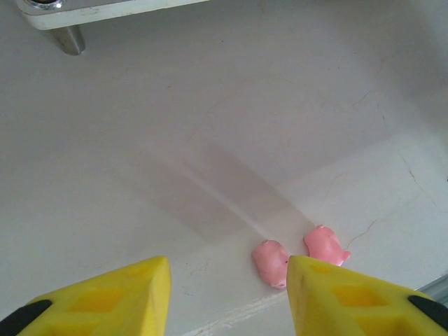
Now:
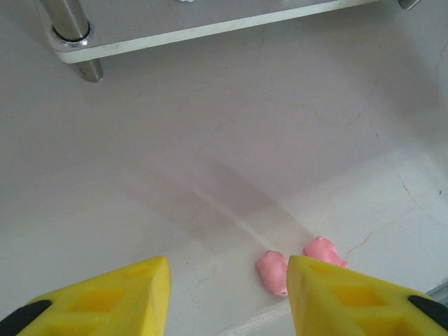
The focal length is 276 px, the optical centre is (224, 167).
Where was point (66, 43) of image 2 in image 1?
[37, 5]
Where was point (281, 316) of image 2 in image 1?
[277, 307]
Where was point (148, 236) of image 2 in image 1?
[136, 224]
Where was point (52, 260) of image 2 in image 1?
[30, 250]
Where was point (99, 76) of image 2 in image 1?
[81, 48]
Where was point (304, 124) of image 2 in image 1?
[306, 105]
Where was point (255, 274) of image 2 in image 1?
[251, 264]
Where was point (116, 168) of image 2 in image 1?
[101, 150]
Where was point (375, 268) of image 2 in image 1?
[377, 258]
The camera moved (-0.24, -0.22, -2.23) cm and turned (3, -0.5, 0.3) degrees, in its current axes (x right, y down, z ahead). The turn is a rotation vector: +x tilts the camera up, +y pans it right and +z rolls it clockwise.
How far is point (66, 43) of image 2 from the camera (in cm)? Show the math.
Same point in image 1: (37, 5)
Lens distortion: small
Corrected for the turn = (37, 5) rotated by (-3, 0.5, -0.3) degrees = (45, 26)
Disparity in x = 45 - 66 = -21 px
Pixels from centre = 45 - 224 = -179 px
Depth = (focal length * move right - pixels from centre * move ahead) / disparity = (276 * (-0.24) - (-179) * (-2.23)) / (-21) = (-66.24 - 399.17) / (-21) = -465.41 / (-21) = 22.2 cm
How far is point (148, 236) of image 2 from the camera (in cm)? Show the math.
Same point in image 1: (136, 224)
Lens distortion: small
Corrected for the turn = (136, 224) rotated by (-3, 0.5, -0.3) degrees = (138, 240)
Disparity in x = 138 - 148 = -10 px
Pixels from centre = 138 - 224 = -86 px
Depth = (focal length * move right - pixels from centre * move ahead) / disparity = (276 * (-0.24) - (-86) * (-2.23)) / (-10) = (-66.24 - 191.78) / (-10) = -258.02 / (-10) = 25.8 cm
